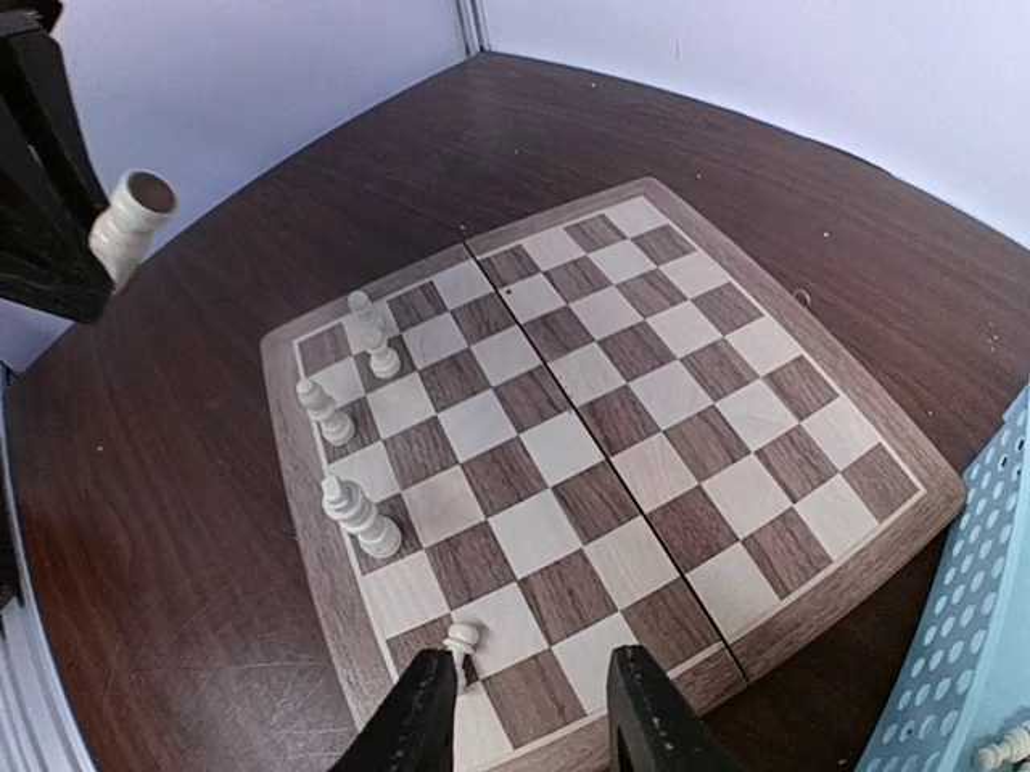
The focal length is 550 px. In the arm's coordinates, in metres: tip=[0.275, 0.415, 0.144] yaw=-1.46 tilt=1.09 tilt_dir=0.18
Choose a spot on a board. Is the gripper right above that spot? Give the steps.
Board: pixel (620, 446)
Where the gripper would land: (572, 710)
Error right in the image ≈ 0.026 m
Error up in the image ≈ 0.111 m
Image right, in the arm's axes = (cos(yaw), sin(yaw)) = (cos(-1.46), sin(-1.46)) = (0.111, -0.994)
Image up, in the arm's axes = (-sin(yaw), cos(yaw)) = (0.994, 0.111)
Move = error right × image right + error up × image up = 0.026 × (0.111, -0.994) + 0.111 × (0.994, 0.111) = (0.113, -0.014) m
Target = tip + move = (0.275, 0.415) + (0.113, -0.014) = (0.388, 0.401) m
Length of the move = √(0.113² + (-0.014)²) = 0.114 m
Lined up (within 0.02 m)? 0.114 ≥ 0.02, so no
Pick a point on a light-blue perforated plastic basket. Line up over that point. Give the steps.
Light-blue perforated plastic basket: pixel (942, 706)
Where the gripper would land: (572, 710)
Error right in the image ≈ 0.126 m
Error up in the image ≈ -0.025 m
Image right, in the arm's axes = (cos(yaw), sin(yaw)) = (cos(-1.46), sin(-1.46)) = (0.111, -0.994)
Image up, in the arm's axes = (-sin(yaw), cos(yaw)) = (0.994, 0.111)
Move = error right × image right + error up × image up = 0.126 × (0.111, -0.994) + (-0.025) × (0.994, 0.111) = (-0.011, -0.128) m
Target = tip + move = (0.275, 0.415) + (-0.011, -0.128) = (0.264, 0.287) m
Length of the move = √((-0.011)² + (-0.128)²) = 0.128 m
Lined up to begin with (within 0.02 m)? 0.128 ≥ 0.02, so no
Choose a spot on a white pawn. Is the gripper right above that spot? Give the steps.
White pawn: pixel (345, 502)
Where the gripper would land: (572, 710)
Error right in the image ≈ -0.073 m
Error up in the image ≈ 0.065 m
Image right, in the arm's axes = (cos(yaw), sin(yaw)) = (cos(-1.46), sin(-1.46)) = (0.111, -0.994)
Image up, in the arm's axes = (-sin(yaw), cos(yaw)) = (0.994, 0.111)
Move = error right × image right + error up × image up = -0.073 × (0.111, -0.994) + 0.065 × (0.994, 0.111) = (0.057, 0.080) m
Target = tip + move = (0.275, 0.415) + (0.057, 0.080) = (0.332, 0.495) m
Length of the move = √(0.057² + 0.080²) = 0.098 m
Lined up (within 0.02 m)? 0.098 ≥ 0.02, so no
